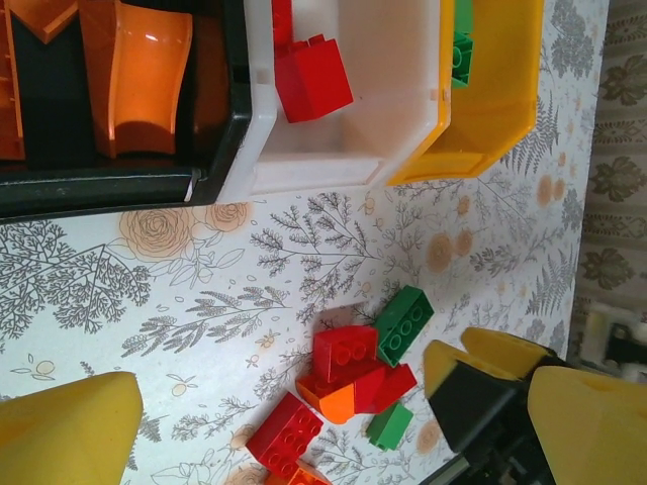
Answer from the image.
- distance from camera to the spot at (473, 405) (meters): 0.238
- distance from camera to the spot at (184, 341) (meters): 0.240
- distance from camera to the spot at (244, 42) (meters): 0.154
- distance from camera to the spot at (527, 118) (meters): 0.300
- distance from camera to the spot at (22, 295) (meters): 0.187
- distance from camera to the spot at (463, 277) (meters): 0.414
